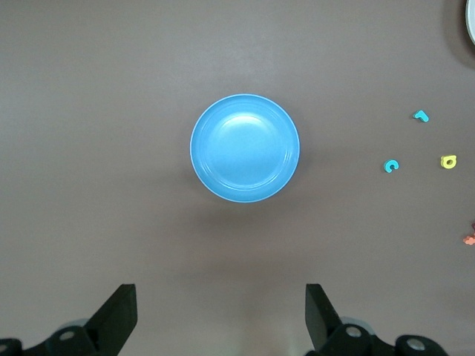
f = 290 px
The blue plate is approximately 20 cm in width.
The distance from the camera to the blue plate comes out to 53 cm.
